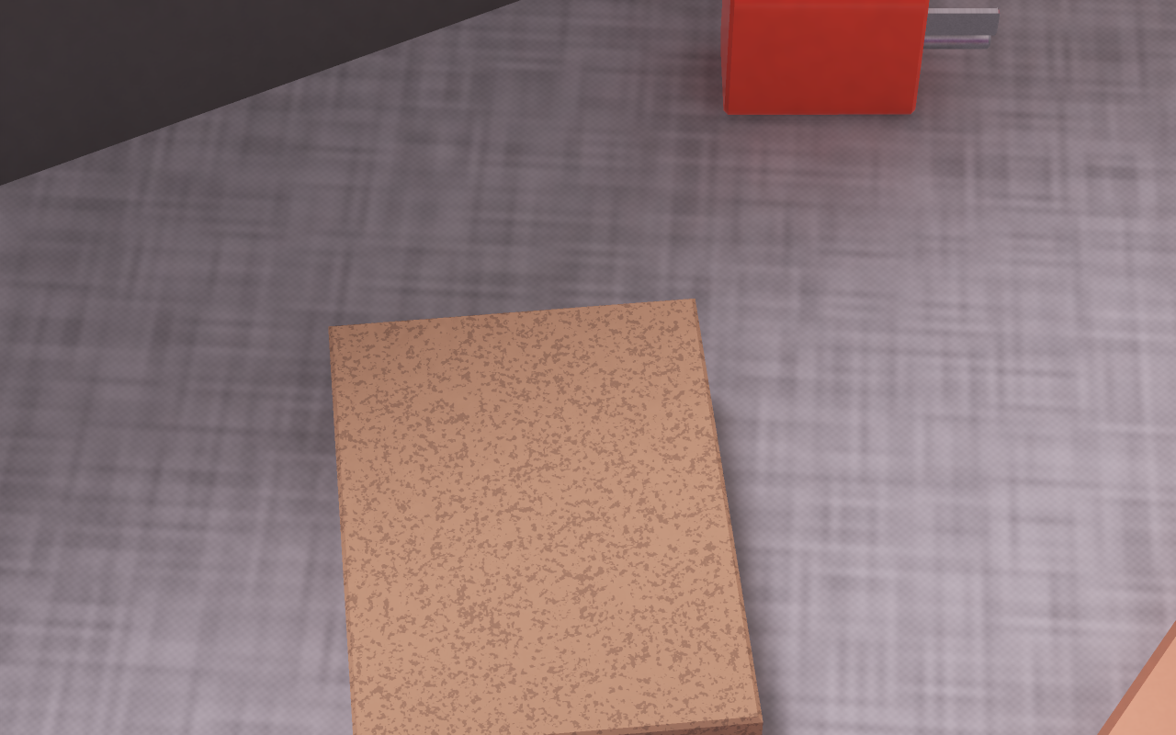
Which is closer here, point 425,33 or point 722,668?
point 722,668

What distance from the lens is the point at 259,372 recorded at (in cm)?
57.8

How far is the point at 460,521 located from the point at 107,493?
77 mm

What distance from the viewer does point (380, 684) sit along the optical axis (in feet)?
1.656

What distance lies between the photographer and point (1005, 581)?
0.549m

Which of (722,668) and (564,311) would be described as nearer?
(722,668)

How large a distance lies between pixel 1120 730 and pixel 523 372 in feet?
0.411

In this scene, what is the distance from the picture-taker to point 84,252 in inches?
23.52

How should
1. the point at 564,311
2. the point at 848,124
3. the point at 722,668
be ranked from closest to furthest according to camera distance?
the point at 722,668 < the point at 564,311 < the point at 848,124

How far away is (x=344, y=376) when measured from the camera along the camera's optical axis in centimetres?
54.6

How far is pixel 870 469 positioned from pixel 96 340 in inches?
6.04

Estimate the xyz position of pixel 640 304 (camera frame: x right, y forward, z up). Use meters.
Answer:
(0.010, 0.557, 0.012)

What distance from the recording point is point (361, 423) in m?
0.539

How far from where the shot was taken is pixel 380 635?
51.1 cm

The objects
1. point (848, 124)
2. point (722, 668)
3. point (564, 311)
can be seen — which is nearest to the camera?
point (722, 668)

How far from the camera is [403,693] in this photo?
0.504 metres

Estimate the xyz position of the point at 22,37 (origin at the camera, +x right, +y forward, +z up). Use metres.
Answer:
(-0.111, 0.582, 0.065)

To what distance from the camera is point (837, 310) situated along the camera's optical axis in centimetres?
58.9

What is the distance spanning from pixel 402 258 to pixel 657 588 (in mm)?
111

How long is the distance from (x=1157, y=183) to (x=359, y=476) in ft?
0.607

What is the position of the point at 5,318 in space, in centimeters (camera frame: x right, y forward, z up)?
(-11.5, 58.7, 1.0)

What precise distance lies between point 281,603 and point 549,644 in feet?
0.200
